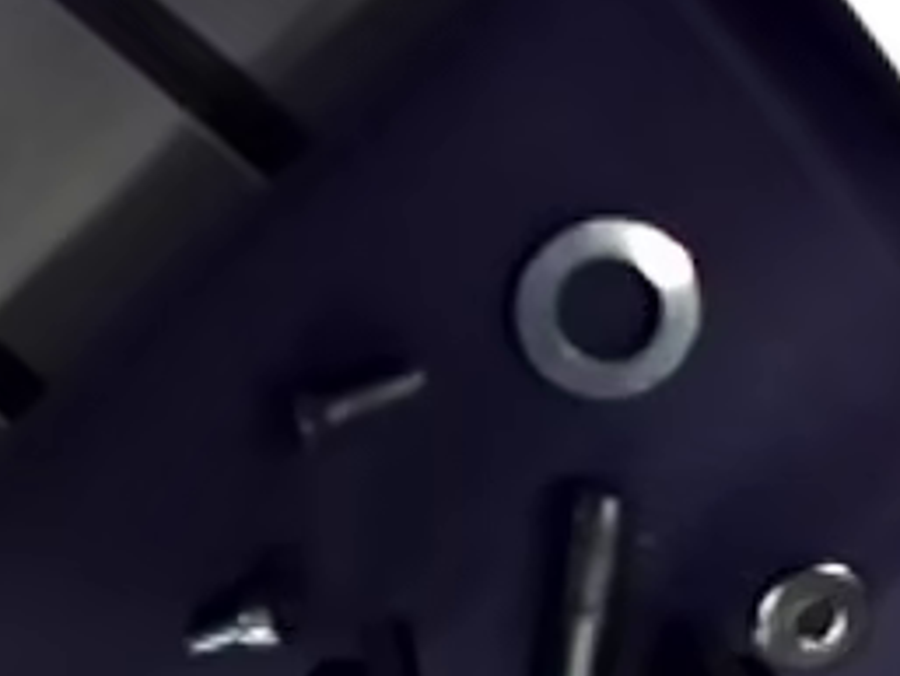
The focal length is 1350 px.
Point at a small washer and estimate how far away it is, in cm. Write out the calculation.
Position in the image: (600, 239)
Edges: (607, 218), (607, 397)
Span in pixels = 397 - 218 = 179 px
True span ≈ 2.3 cm
Distance from the camera = focal length · true span / span in pixels = 1350 · 2.3 / 179 = 17.3 cm
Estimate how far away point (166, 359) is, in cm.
17.2
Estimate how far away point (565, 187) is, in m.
0.159
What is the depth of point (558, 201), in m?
0.160
